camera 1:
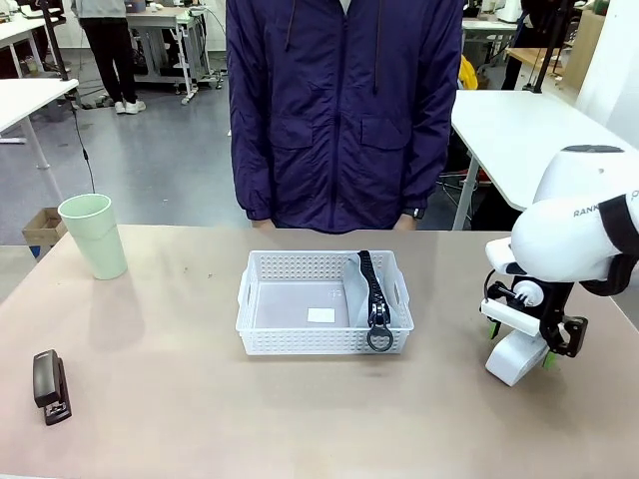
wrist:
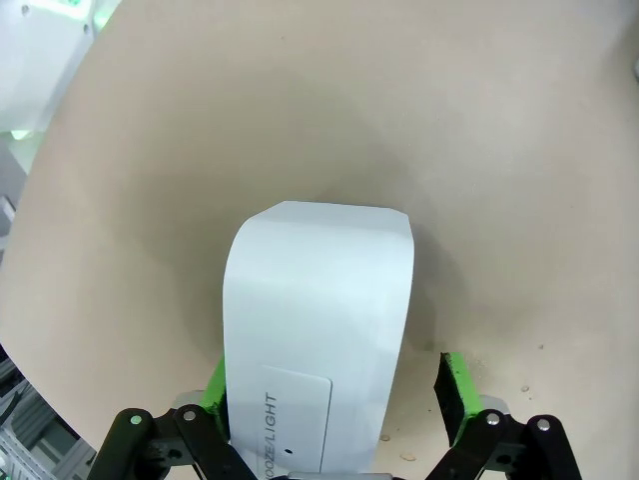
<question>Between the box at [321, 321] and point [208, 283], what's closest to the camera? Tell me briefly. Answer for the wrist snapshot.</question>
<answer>Pretty sure it's the box at [321, 321].</answer>
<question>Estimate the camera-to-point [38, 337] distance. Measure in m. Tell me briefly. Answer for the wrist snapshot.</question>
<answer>Maybe 0.207 m.</answer>
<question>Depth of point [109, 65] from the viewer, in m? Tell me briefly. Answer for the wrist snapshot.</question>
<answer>About 0.146 m.</answer>
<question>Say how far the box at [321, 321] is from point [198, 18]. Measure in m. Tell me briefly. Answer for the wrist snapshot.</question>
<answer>Just about 0.142 m.</answer>
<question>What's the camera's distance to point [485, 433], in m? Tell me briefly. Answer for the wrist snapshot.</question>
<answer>0.094 m or so.</answer>
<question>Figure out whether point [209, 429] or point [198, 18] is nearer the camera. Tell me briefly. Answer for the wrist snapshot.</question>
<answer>Going with point [209, 429].</answer>
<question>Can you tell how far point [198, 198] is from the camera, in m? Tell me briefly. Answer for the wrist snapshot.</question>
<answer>I'd estimate 0.157 m.</answer>
